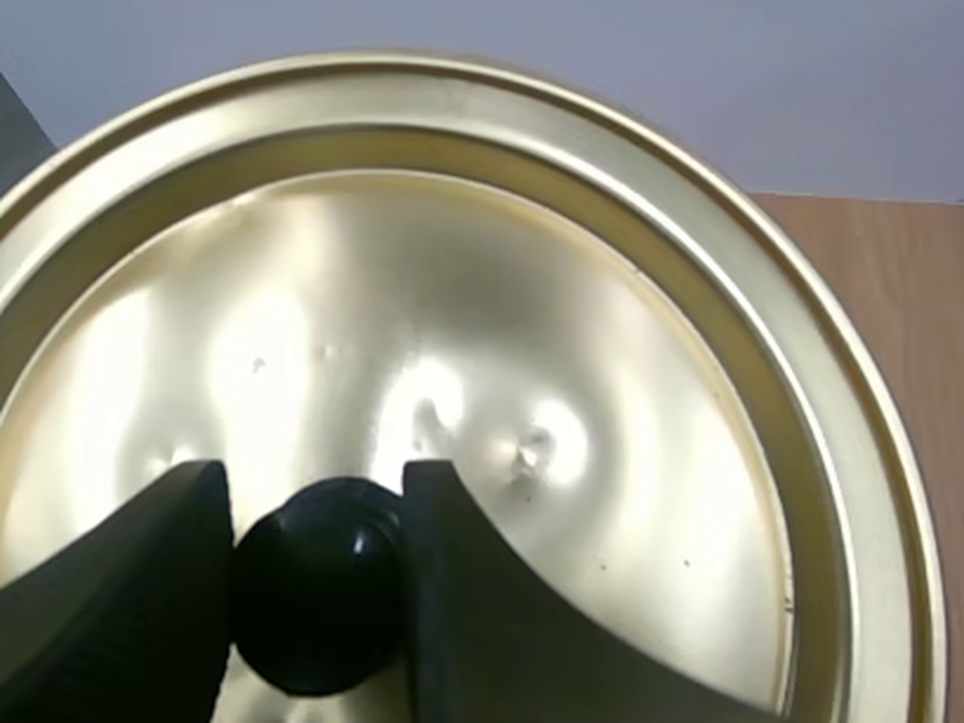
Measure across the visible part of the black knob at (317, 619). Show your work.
True size ≈ 2.6 cm
Edges: (317, 483), (317, 695)
Size in the image = 695 - 483 = 212 px
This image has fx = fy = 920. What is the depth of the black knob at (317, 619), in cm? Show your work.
Depth = focal length · true size / size in the image = 920 · 2.6 / 212 = 11.3 cm
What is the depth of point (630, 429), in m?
0.14
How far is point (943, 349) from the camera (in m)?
0.47
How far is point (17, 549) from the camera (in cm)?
14.8
